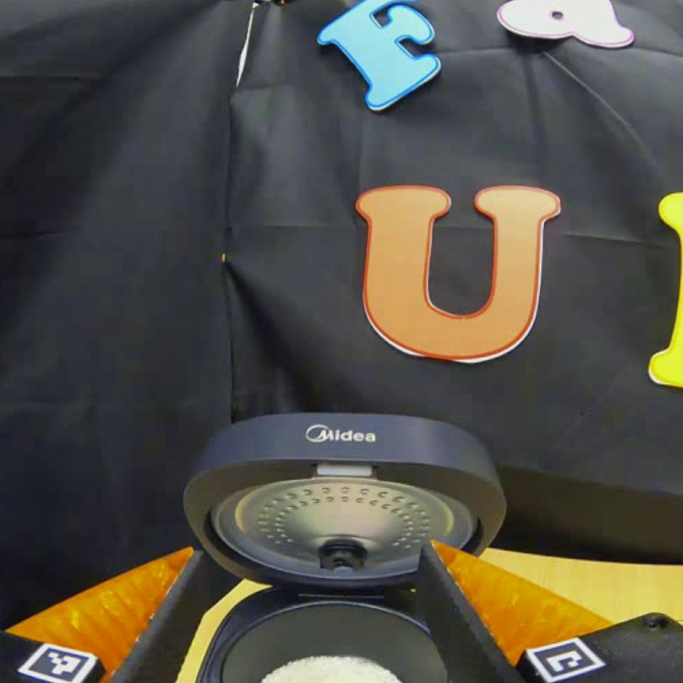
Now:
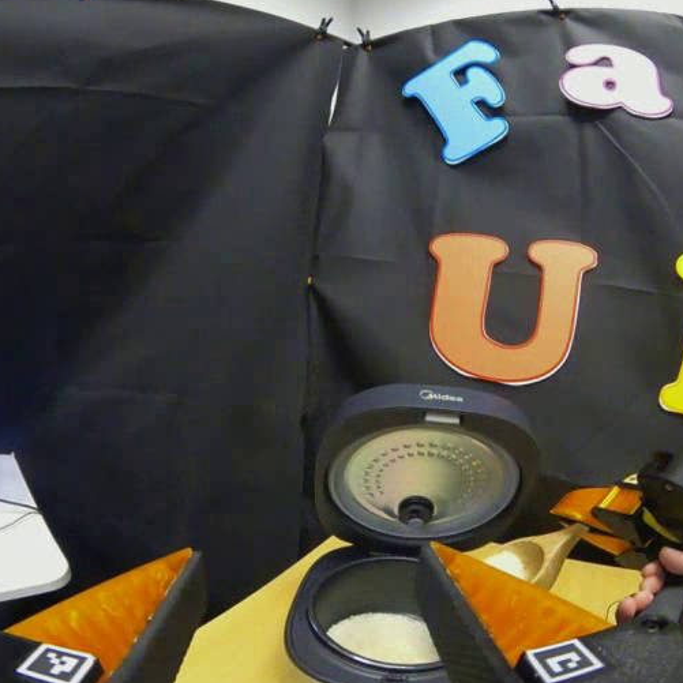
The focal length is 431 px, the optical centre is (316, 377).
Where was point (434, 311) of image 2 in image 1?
[367, 280]
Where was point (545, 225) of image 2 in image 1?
[494, 170]
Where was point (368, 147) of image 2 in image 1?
[281, 103]
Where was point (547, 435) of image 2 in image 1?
[515, 427]
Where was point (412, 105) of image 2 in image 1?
[329, 52]
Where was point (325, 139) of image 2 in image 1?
[232, 100]
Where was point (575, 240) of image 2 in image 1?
[532, 185]
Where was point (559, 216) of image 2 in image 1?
[510, 158]
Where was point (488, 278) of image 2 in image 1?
[429, 236]
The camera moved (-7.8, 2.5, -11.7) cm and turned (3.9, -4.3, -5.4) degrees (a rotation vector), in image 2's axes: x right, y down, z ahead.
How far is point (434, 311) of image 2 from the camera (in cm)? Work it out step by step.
Match in image 1: (367, 280)
Lens distortion: too large to triangulate
Depth by eye ≈ 80.1 cm
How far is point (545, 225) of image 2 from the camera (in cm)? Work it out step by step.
Match in image 1: (494, 170)
Lens distortion: too large to triangulate
Depth by eye ≈ 65.0 cm
